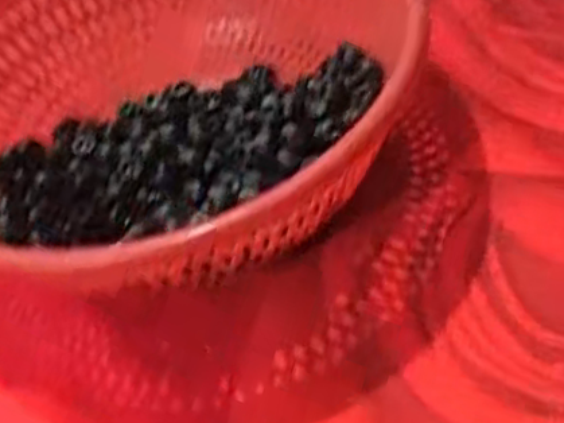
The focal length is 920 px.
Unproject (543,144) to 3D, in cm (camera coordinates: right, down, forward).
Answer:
(13.5, -3.4, 46.3)

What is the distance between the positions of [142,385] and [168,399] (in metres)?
0.015

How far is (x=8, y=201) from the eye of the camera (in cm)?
47.7

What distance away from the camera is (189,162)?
0.475 m

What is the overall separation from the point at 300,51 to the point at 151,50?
9.1 centimetres

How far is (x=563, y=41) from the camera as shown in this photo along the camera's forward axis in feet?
1.687

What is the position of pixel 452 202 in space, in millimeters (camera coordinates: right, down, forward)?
(86, -4, 458)

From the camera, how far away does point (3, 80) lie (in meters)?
0.520

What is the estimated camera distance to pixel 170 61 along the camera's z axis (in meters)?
0.564

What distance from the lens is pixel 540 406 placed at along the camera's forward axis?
0.379 metres

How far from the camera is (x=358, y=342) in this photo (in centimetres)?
42.1

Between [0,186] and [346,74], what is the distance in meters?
0.183

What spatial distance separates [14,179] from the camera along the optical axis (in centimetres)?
48.5

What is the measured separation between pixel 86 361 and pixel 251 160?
4.69 inches

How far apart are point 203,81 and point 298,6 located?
0.075 meters

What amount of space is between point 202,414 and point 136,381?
0.037 m

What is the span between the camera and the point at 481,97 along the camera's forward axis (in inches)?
19.44

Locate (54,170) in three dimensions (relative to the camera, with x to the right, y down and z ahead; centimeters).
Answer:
(-11.4, -2.1, 49.1)
